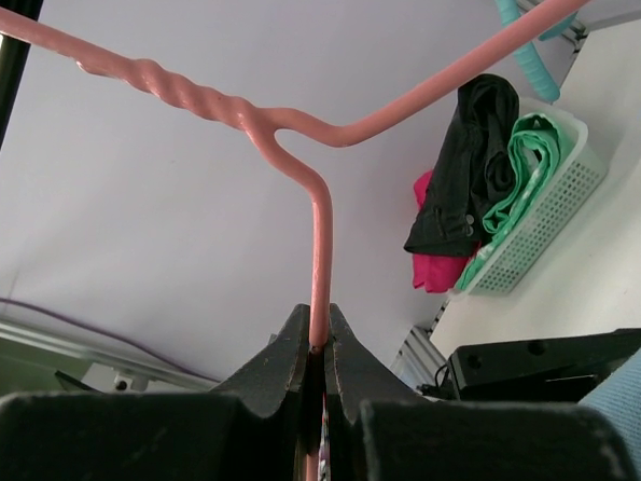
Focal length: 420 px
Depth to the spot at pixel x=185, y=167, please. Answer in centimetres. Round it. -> 84 cm.
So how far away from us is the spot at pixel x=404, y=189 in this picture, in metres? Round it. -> 0.93 m.
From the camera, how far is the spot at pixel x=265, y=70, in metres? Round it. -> 0.82 m.
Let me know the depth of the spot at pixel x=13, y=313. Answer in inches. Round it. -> 34 in.
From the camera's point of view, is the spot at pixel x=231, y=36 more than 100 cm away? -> No.
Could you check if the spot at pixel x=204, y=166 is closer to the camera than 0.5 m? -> No.
